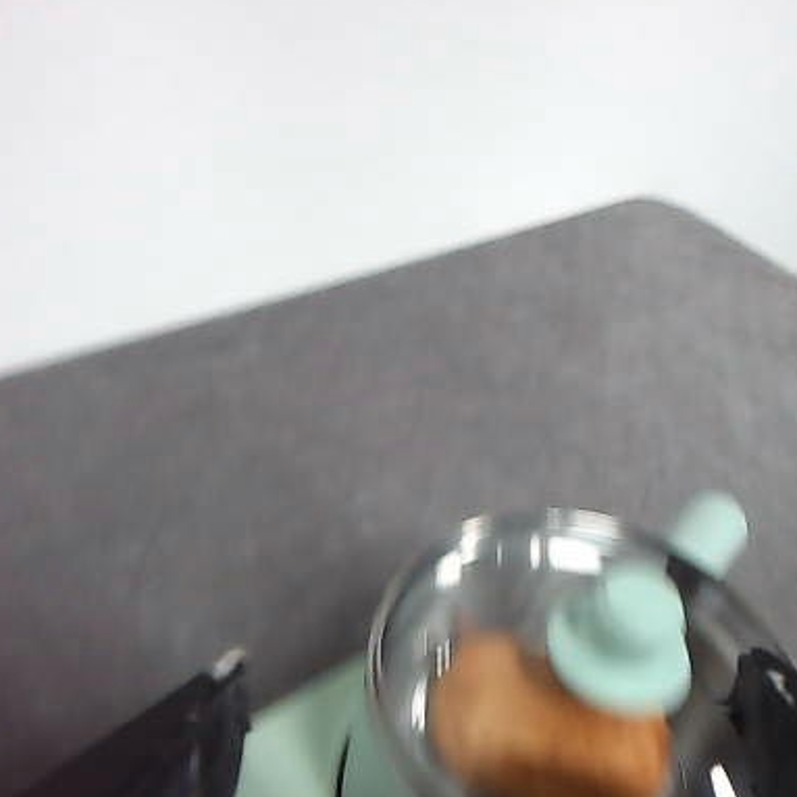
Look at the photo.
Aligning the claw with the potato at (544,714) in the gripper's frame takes 0.6 inches to the right and 4.9 inches down.
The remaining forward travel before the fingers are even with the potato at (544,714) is 6.5 inches.
